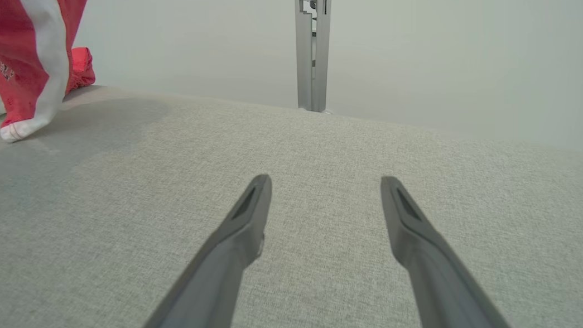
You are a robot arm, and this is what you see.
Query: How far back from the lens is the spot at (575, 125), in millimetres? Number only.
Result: 564
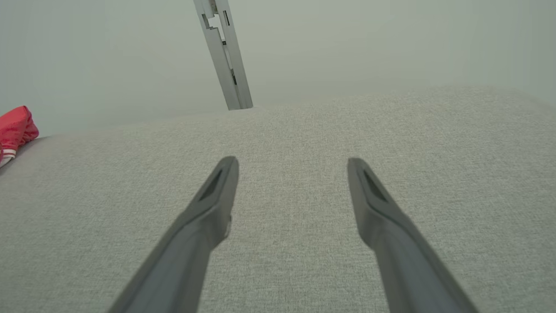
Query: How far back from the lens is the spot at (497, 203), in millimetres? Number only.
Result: 229
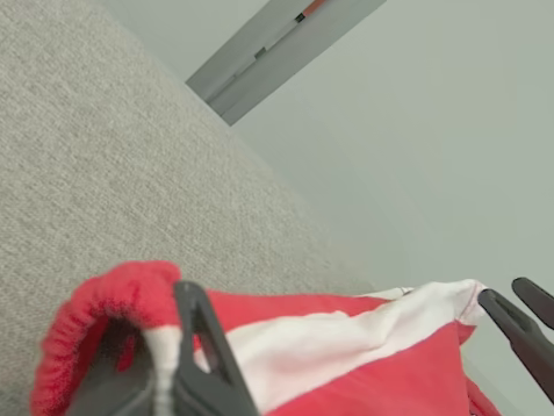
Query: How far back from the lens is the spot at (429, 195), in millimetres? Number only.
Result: 755
